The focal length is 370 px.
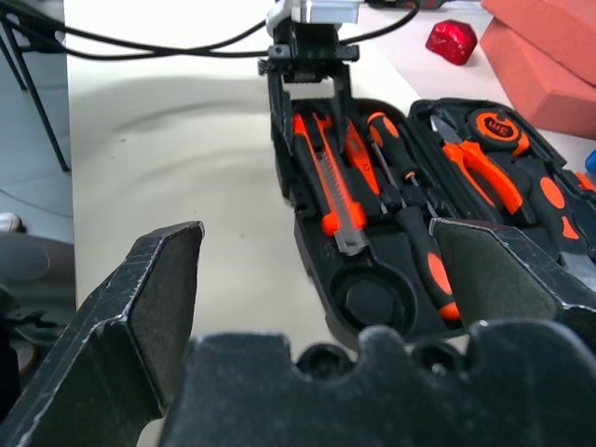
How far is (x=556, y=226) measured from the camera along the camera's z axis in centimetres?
30.3

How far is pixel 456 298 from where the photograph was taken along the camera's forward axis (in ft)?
0.301

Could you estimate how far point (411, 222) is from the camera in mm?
283

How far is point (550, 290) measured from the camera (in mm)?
60

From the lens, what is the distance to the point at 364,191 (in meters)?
0.298

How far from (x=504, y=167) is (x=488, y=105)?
9.6 cm

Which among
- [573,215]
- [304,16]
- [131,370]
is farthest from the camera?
[573,215]

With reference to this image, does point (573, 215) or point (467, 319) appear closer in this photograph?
point (467, 319)

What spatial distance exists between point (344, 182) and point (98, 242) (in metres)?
0.183

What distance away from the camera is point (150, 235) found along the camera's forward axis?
0.262 feet

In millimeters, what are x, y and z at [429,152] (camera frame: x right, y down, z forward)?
(121, -62, 335)

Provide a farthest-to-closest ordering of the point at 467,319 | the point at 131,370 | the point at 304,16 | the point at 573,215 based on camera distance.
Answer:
the point at 573,215 > the point at 304,16 > the point at 467,319 > the point at 131,370

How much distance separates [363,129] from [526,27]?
32.2 centimetres

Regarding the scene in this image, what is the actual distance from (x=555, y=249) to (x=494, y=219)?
52 mm

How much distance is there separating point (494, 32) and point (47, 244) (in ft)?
2.117

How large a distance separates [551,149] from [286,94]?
0.885 feet

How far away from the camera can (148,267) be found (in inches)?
2.62

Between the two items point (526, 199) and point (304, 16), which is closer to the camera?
point (304, 16)

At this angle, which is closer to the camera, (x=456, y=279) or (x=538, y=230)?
(x=456, y=279)

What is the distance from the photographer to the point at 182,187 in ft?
0.956

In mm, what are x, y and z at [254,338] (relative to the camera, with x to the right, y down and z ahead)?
(-6, 16, 51)

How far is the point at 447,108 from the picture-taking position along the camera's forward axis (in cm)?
39.1

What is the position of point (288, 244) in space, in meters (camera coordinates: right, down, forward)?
(-0.005, 0.017, 0.277)
